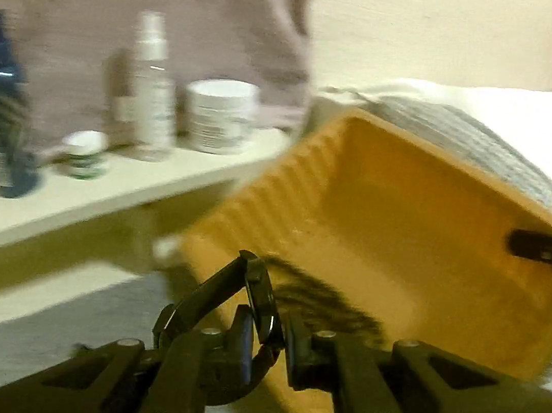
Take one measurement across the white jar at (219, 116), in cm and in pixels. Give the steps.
Real span ≈ 6.1 cm
Opposite edges: (189, 116), (256, 116)
Span in pixels = 256 − 189 = 67 px
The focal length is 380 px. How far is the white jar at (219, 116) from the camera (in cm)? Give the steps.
Distance = focal length × real span / span in pixels = 380 × 6.1 / 67 = 34.6 cm
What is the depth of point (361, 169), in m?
0.37
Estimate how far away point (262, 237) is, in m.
0.35
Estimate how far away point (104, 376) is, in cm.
7.3
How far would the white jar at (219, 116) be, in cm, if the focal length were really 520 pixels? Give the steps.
Distance = focal length × real span / span in pixels = 520 × 6.1 / 67 = 47.3 cm
